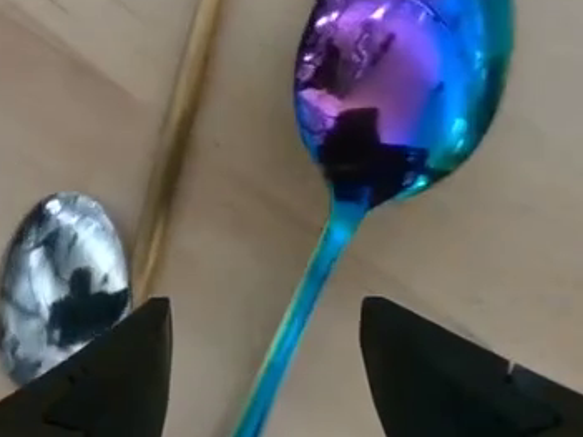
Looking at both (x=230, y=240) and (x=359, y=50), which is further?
(x=230, y=240)

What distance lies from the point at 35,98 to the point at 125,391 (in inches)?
3.54

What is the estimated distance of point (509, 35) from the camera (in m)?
0.123

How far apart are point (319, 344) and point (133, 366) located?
0.077m

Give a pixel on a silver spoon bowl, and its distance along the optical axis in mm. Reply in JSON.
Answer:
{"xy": [63, 278], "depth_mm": 133}

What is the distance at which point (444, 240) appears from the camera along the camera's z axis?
0.454 ft

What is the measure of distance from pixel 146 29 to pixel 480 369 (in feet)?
0.333

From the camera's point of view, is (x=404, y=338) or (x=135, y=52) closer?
(x=404, y=338)

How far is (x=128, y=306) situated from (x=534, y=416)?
10.0cm

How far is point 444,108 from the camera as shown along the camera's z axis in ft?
0.380

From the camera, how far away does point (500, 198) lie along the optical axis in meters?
0.138

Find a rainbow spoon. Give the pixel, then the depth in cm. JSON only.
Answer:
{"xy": [386, 73], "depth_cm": 11.4}

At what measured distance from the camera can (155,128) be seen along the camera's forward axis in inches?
5.08

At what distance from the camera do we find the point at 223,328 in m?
0.139

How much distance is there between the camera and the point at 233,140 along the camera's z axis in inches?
5.15

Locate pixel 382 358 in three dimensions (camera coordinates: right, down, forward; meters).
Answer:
(0.016, 0.025, 0.097)

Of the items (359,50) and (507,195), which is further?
(507,195)

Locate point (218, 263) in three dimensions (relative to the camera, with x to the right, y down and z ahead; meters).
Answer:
(-0.019, 0.011, 0.136)

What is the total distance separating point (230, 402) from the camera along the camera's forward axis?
142 millimetres
